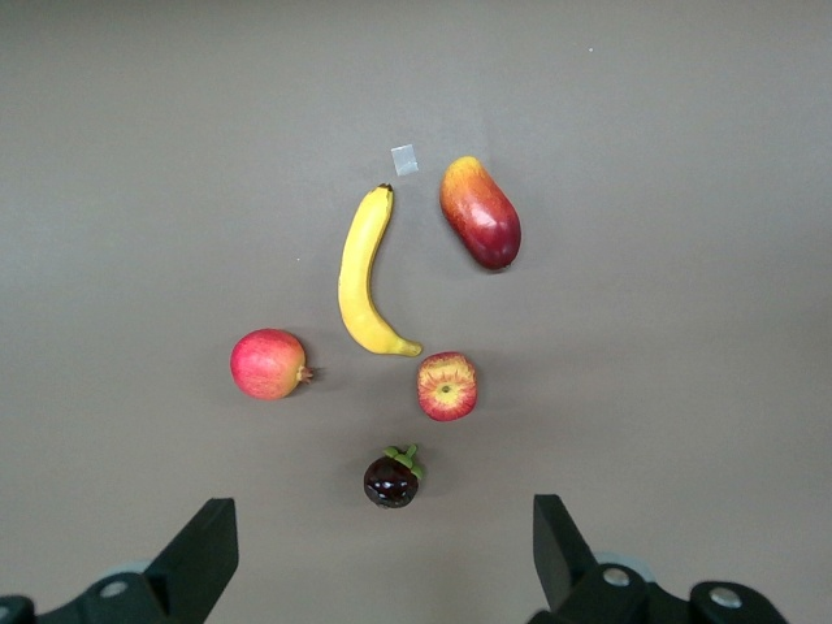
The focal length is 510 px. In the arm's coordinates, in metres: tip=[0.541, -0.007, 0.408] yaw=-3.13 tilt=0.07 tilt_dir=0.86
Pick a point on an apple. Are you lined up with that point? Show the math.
Apple: at (446, 386)
Going straight down, the gripper lands at: (427, 321)
Offset right in the image: about 0.020 m
Offset up in the image: about -0.061 m
Image right, in the arm's axes = (cos(yaw), sin(yaw)) = (cos(-3.13), sin(-3.13)) = (-1.000, -0.012)
Image up, in the arm's axes = (-sin(yaw), cos(yaw)) = (0.012, -1.000)
Move = offset right * image right + offset up * image up = 0.020 * (-1.000, -0.012) + (-0.061) * (0.012, -1.000) = (-0.021, 0.061) m
Goal = tip + move = (0.541, -0.007) + (-0.021, 0.061) = (0.520, 0.054) m
Length of the move = sqrt((-0.021)^2 + 0.061^2) = 0.065 m
Lined up (within 0.02 m)? 0.065 >= 0.02, so no
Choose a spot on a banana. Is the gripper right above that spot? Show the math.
Banana: at (365, 273)
Going straight down, the gripper lands at: (427, 321)
Offset right in the image: about -0.065 m
Offset up in the image: about 0.057 m
Image right, in the arm's axes = (cos(yaw), sin(yaw)) = (cos(-3.13), sin(-3.13)) = (-1.000, -0.012)
Image up, in the arm's axes = (-sin(yaw), cos(yaw)) = (0.012, -1.000)
Move = offset right * image right + offset up * image up = -0.065 * (-1.000, -0.012) + 0.057 * (0.012, -1.000) = (0.066, -0.056) m
Goal = tip + move = (0.541, -0.007) + (0.066, -0.056) = (0.607, -0.063) m
Length of the move = sqrt(0.066^2 + (-0.056)^2) = 0.087 m
Lined up (within 0.02 m)? 0.087 >= 0.02, so no
